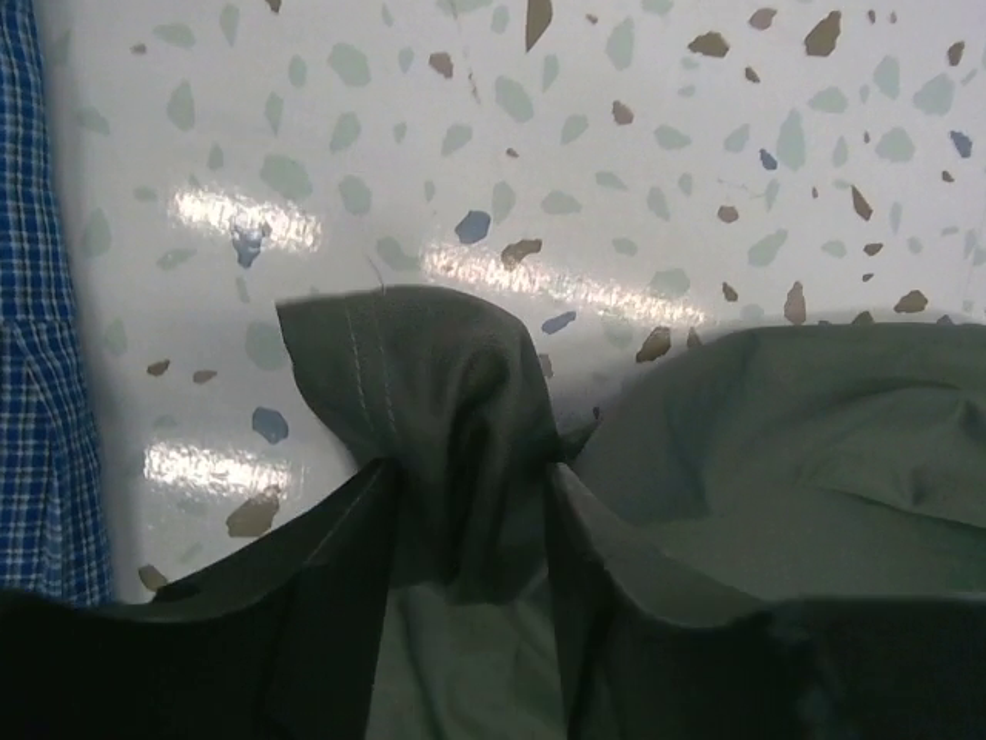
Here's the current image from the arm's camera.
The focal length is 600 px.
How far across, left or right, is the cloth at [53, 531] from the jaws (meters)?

Left by 0.139m

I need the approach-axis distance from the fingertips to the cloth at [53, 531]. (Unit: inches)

About 0.5in

